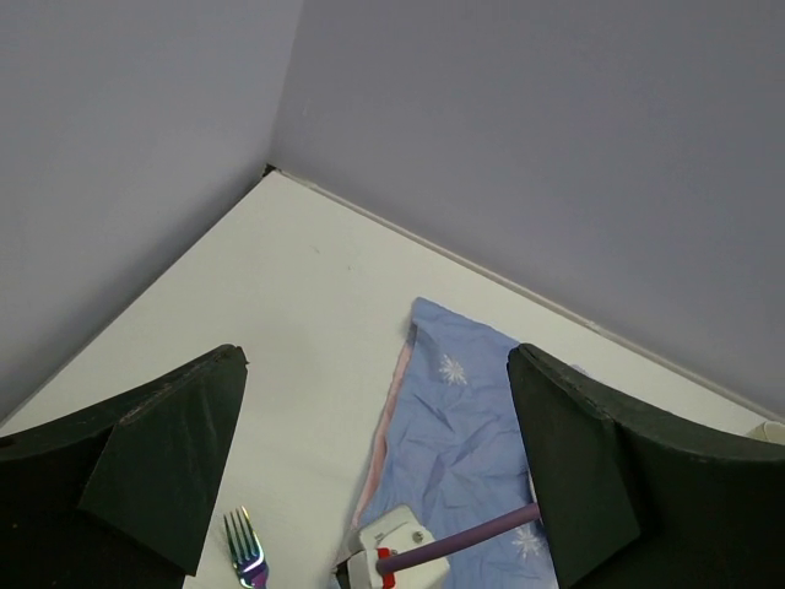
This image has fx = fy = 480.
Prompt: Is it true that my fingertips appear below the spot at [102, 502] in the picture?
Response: No.

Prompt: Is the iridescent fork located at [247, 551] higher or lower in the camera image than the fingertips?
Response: Lower.

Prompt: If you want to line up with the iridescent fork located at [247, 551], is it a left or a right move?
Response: Left.

